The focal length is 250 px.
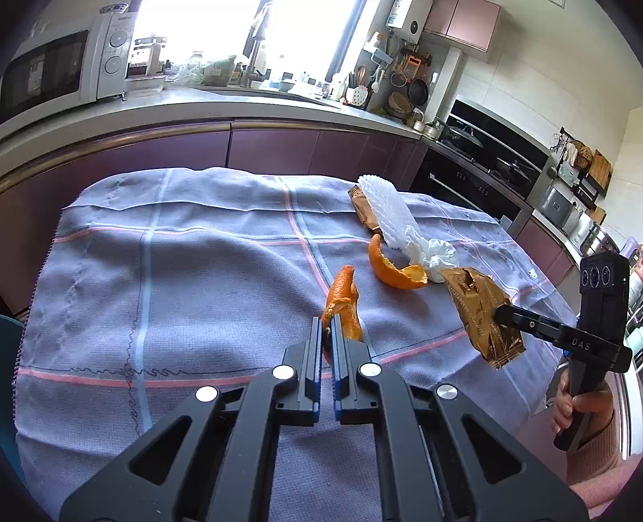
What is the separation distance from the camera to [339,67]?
1349 millimetres

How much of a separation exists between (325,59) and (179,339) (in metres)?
1.814

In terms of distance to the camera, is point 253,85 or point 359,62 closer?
point 253,85

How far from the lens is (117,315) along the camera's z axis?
0.423 ft

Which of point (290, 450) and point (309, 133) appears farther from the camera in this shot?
point (309, 133)

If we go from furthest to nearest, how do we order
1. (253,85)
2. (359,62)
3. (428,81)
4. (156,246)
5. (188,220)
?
(428,81), (359,62), (253,85), (188,220), (156,246)

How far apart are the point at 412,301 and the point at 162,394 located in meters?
0.239

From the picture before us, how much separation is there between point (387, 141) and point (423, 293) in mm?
1117

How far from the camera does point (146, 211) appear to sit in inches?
8.10

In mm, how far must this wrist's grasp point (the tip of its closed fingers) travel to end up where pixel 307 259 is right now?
122

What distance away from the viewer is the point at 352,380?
0.078 meters

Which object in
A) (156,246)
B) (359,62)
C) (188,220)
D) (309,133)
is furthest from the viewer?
(359,62)

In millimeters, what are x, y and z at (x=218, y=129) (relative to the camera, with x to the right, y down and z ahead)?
(-246, -302, 479)

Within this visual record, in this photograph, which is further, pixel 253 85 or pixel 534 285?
pixel 253 85

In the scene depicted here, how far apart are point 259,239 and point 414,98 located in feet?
6.785

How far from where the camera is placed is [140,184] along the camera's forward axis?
232mm

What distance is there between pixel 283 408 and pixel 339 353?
0.107 feet

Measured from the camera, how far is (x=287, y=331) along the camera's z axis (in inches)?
7.03

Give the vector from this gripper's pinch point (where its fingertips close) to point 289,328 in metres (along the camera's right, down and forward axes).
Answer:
(-0.026, 0.017, 0.050)

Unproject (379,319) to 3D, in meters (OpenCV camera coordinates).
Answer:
(0.049, 0.053, 0.210)

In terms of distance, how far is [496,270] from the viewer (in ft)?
1.253

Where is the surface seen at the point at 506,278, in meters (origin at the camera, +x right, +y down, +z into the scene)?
(0.341, 0.036, 0.371)

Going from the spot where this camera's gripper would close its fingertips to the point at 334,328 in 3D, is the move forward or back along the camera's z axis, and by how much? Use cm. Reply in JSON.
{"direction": "back", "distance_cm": 1.9}

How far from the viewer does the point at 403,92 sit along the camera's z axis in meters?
1.628

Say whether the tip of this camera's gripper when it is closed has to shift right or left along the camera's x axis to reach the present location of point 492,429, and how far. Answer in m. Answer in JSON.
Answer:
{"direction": "right", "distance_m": 0.050}

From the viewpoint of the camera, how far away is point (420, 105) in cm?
165.7

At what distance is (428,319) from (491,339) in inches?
2.87
